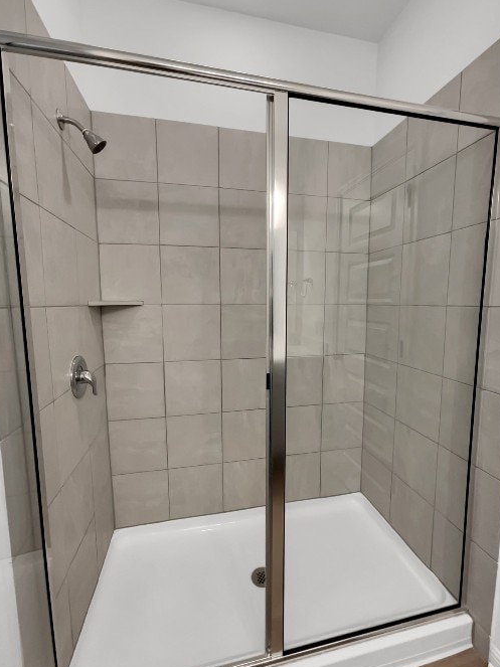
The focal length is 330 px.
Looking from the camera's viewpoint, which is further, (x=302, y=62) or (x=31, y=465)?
(x=302, y=62)

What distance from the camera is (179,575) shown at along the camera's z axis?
4.53 feet

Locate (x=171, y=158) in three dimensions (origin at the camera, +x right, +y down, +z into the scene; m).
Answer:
(-0.34, -0.77, 1.50)

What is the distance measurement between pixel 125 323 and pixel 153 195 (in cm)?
58

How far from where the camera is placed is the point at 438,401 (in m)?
1.23

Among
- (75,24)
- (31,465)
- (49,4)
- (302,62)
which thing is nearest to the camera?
(31,465)

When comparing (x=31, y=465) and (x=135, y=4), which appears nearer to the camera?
(x=31, y=465)

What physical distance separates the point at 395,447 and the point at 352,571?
1.69ft

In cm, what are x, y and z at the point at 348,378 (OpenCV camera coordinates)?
(42, 19, 140)

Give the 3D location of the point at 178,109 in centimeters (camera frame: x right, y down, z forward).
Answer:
(-31, -99, 150)

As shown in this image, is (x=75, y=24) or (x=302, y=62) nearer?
(x=75, y=24)

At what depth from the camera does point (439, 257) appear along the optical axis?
1.20m

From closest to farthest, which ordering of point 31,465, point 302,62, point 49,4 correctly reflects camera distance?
point 31,465 < point 49,4 < point 302,62

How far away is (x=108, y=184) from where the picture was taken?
4.78 ft

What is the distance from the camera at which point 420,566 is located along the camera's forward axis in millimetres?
1298

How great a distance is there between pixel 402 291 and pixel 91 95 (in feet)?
4.98

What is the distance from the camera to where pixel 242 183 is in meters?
1.56

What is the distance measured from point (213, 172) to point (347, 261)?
0.75 m

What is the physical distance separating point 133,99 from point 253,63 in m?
0.58

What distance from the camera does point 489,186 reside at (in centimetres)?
103

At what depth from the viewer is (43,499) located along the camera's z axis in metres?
0.87

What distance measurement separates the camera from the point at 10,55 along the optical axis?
0.79 metres

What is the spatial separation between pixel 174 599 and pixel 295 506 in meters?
0.58
